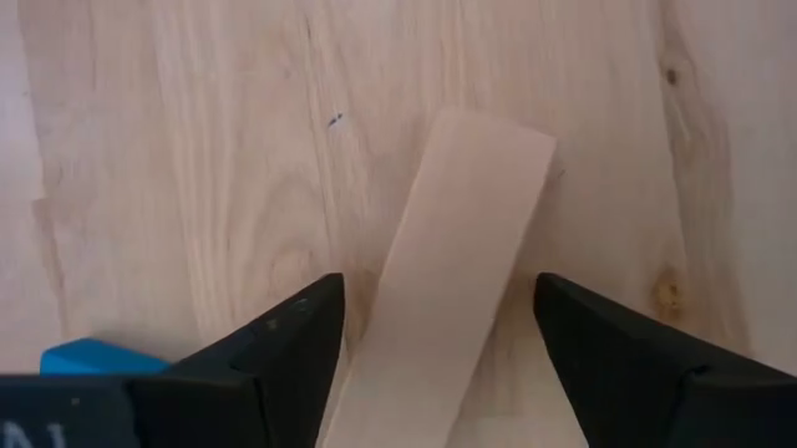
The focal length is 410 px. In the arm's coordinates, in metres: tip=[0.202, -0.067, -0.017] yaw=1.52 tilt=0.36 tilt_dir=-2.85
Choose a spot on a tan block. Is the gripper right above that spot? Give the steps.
Tan block: at (451, 274)
Spot straight below the gripper: (439, 297)
Error right in the image ≈ 0.004 m
Error up in the image ≈ 0.007 m
Image right, in the arm's axes = (cos(yaw), sin(yaw)) = (cos(1.52), sin(1.52)) = (0.051, 0.999)
Image up, in the arm's axes = (-sin(yaw), cos(yaw)) = (-0.999, 0.051)
Move = error right × image right + error up × image up = 0.004 × (0.051, 0.999) + 0.007 × (-0.999, 0.051) = (-0.007, 0.004) m
New position = tip + move = (0.202, -0.067) + (-0.007, 0.004) = (0.195, -0.063) m
Length of the move = √((-0.007)² + 0.004²) = 0.008 m
Lined up (within 0.02 m)? 0.008 < 0.02, so yes
